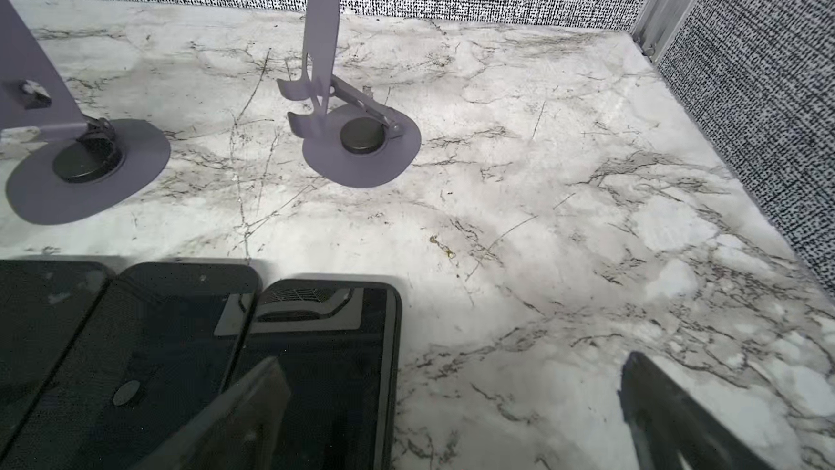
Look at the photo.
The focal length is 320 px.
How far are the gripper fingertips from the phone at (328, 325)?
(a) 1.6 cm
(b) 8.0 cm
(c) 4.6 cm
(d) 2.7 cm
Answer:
(b) 8.0 cm
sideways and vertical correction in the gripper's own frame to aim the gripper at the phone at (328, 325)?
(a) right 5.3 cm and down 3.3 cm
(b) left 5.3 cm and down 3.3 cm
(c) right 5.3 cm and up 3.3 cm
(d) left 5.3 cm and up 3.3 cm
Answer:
(b) left 5.3 cm and down 3.3 cm
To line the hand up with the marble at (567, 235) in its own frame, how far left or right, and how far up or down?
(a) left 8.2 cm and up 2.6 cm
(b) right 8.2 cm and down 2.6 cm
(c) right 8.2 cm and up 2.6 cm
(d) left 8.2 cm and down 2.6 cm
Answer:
(b) right 8.2 cm and down 2.6 cm
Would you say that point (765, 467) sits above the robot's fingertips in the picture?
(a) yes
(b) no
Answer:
(b) no
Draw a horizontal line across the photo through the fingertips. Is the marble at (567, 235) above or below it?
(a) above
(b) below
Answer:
(a) above
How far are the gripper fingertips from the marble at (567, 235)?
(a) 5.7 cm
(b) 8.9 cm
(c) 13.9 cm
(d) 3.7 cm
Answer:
(c) 13.9 cm
